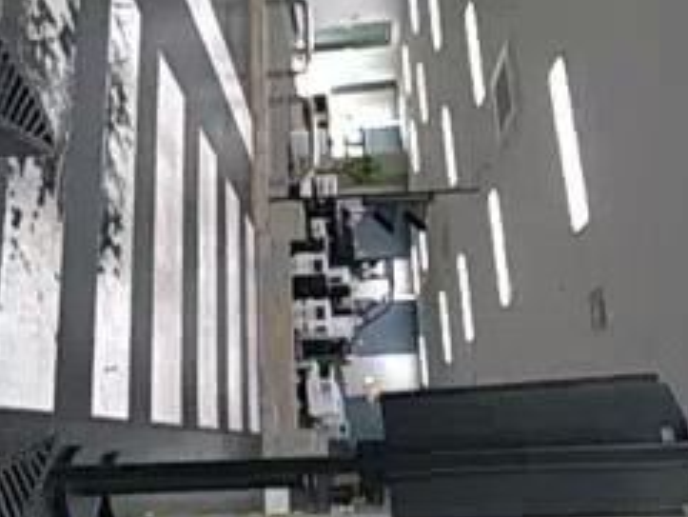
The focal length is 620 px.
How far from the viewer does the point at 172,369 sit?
3.53 m

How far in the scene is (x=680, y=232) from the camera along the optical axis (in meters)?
3.21

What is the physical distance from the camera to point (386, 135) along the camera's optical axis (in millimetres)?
11163

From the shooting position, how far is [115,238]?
281.1 centimetres

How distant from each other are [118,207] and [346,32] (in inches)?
329.85

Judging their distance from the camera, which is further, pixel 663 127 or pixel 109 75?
pixel 663 127

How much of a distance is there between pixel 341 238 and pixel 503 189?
386.0 cm

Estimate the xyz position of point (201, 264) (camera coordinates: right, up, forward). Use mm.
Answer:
(-1028, -41, 4363)

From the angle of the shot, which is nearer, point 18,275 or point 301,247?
point 18,275

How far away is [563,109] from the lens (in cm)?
470.8

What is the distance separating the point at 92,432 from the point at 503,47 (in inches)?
214.51

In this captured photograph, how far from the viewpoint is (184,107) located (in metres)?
4.20

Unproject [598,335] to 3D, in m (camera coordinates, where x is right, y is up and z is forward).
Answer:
(1.668, -0.519, 4.314)

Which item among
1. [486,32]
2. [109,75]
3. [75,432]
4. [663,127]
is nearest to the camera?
[75,432]

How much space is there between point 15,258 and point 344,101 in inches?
367.73

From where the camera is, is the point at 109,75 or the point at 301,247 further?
the point at 301,247

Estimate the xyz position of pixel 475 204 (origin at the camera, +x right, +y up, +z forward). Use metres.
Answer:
(1.573, 0.655, 7.870)

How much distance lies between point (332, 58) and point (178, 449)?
8346 mm

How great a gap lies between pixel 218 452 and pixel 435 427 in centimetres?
327.0

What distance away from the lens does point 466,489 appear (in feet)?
5.02

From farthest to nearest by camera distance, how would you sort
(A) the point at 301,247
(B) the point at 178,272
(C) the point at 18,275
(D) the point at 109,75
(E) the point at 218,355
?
(A) the point at 301,247 → (E) the point at 218,355 → (B) the point at 178,272 → (D) the point at 109,75 → (C) the point at 18,275

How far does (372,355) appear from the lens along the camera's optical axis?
11989 mm

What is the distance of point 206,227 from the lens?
14.989 ft
